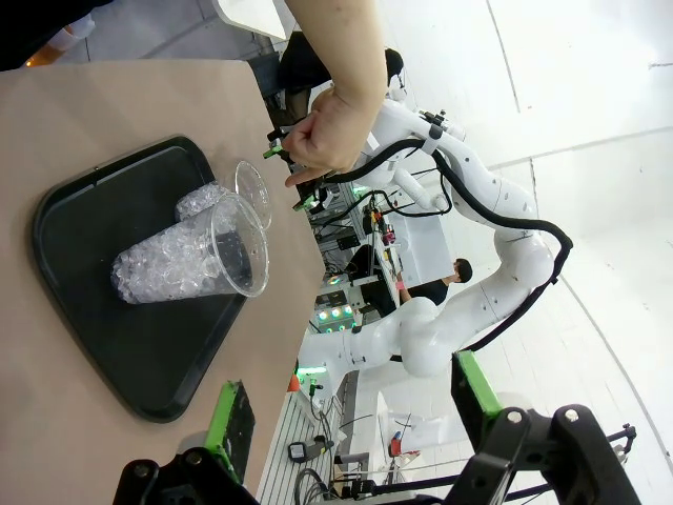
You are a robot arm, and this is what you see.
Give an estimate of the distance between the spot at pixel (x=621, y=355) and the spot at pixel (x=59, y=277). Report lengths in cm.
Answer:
329.2 cm.
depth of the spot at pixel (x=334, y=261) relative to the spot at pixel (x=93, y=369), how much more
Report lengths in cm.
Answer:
280.6 cm.
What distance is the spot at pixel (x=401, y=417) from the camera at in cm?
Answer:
138.2 cm.
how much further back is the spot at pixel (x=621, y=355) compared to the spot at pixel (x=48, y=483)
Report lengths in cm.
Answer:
217.5 cm.
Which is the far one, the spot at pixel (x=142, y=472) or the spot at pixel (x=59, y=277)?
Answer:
The spot at pixel (x=59, y=277).
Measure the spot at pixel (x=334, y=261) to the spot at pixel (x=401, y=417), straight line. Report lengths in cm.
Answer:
185.6 cm.
